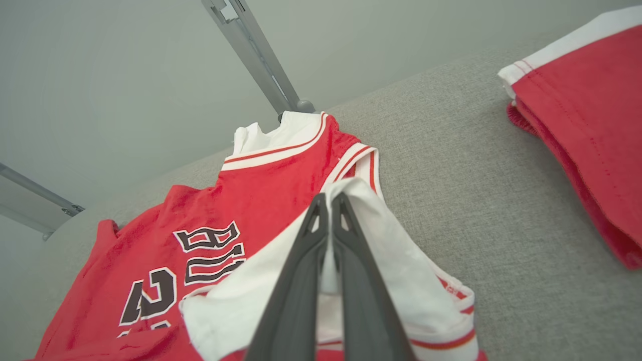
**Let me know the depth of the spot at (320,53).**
47.1 cm

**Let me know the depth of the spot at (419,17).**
42.6 cm

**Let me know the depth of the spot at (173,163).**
65.7 cm

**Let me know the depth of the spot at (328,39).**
45.2 cm

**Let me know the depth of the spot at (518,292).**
12.6 cm

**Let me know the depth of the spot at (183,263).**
21.9 cm

